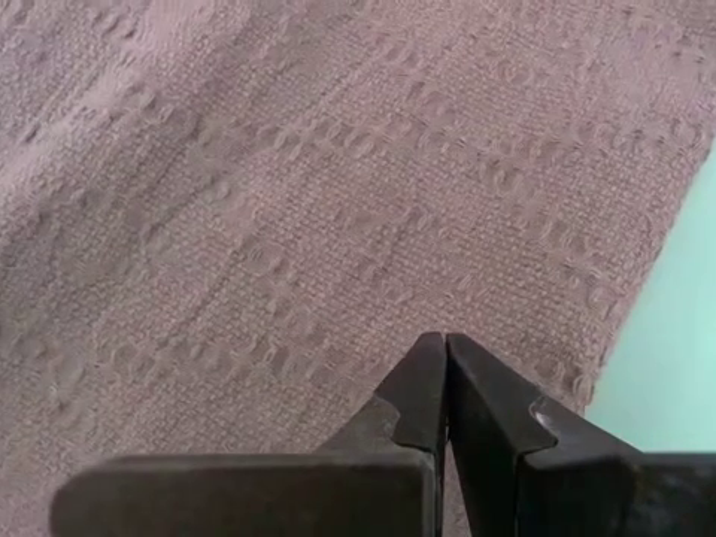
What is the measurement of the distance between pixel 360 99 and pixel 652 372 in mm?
116

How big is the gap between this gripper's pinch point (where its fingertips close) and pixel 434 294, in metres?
0.025

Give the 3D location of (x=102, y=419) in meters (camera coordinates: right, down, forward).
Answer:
(-0.068, 0.041, 0.135)

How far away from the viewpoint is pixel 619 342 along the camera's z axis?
0.431 ft

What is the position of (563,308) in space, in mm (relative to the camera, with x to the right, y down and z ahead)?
(54, 10, 123)

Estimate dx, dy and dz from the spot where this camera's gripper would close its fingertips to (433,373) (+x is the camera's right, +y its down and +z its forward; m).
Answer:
(-0.006, -0.002, -0.025)

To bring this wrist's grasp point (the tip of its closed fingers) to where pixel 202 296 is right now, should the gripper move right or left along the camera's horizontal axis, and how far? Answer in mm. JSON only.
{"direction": "left", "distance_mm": 62}

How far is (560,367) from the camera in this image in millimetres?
120

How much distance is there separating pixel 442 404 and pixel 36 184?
137 millimetres

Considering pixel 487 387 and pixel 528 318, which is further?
pixel 528 318

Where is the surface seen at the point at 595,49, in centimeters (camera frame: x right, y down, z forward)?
(7.1, -6.6, 13.9)

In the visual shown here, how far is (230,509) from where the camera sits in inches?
1.46

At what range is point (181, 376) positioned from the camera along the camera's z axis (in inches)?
5.29

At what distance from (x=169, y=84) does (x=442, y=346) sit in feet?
0.382

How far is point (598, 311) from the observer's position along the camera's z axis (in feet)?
0.398

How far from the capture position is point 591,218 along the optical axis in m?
0.127

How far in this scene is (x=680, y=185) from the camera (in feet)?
0.413

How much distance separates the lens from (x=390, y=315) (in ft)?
0.426

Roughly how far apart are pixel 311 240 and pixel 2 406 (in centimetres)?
9.5

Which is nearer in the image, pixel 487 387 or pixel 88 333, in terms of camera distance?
pixel 487 387

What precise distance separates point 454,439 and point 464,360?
0.054ft

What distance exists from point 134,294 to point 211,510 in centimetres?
11.6

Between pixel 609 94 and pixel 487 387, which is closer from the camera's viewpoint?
pixel 487 387

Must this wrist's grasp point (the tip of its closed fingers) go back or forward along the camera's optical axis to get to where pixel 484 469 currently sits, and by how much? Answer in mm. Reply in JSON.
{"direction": "back", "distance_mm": 35}

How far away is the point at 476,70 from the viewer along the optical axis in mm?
143
